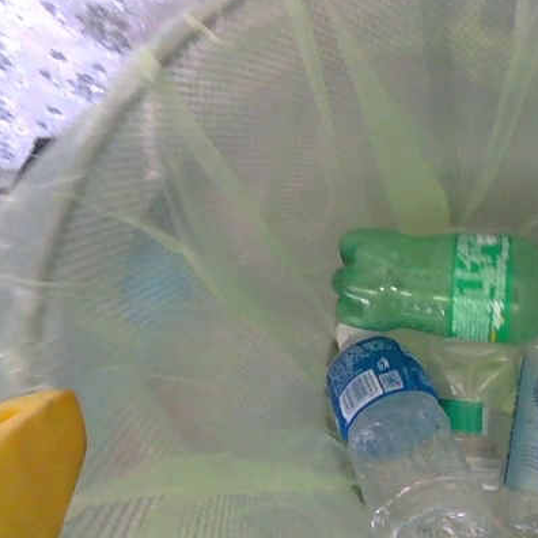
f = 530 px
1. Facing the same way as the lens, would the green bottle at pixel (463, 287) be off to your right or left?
right
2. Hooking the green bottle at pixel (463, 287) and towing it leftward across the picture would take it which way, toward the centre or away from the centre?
toward the centre
